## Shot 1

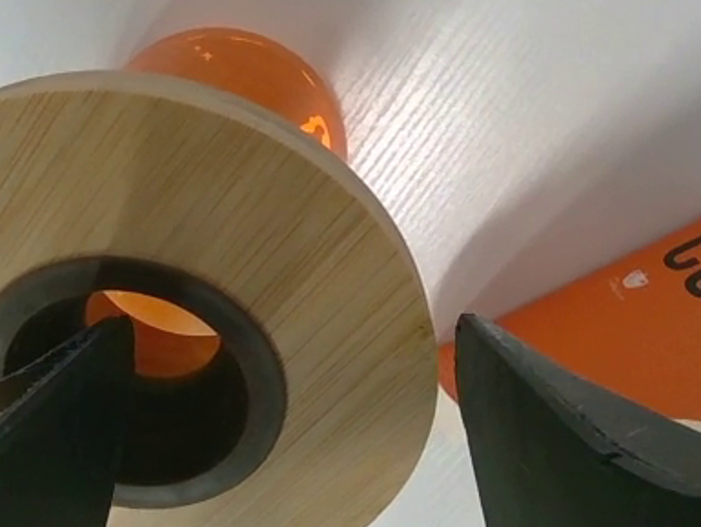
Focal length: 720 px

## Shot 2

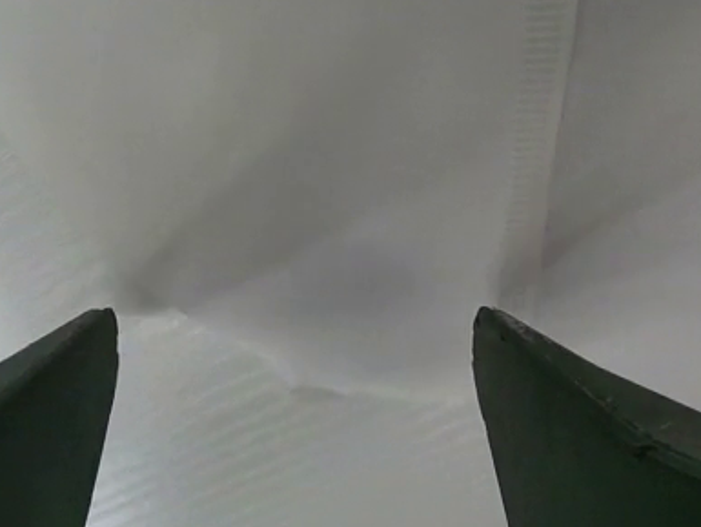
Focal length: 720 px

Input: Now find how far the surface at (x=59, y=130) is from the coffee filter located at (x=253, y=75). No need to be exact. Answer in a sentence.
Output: Measured in 3D, the distance from the coffee filter located at (x=253, y=75) to the surface at (x=59, y=130) is 0.04 meters.
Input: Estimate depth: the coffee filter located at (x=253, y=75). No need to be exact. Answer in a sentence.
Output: The distance between the camera and the coffee filter located at (x=253, y=75) comes out to 0.13 meters.
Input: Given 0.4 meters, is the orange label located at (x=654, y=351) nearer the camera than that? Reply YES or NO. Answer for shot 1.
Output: YES.
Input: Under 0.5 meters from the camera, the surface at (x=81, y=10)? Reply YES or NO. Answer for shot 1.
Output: YES.
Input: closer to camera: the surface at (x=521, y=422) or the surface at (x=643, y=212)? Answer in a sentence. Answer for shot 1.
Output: In the comparison between the surface at (x=521, y=422) and the surface at (x=643, y=212), the closer to the camera is the surface at (x=521, y=422).
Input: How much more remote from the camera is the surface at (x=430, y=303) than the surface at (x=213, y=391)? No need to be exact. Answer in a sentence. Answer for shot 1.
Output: Relative to the camera, the surface at (x=430, y=303) is deeper than the surface at (x=213, y=391) by 0.14 meters.
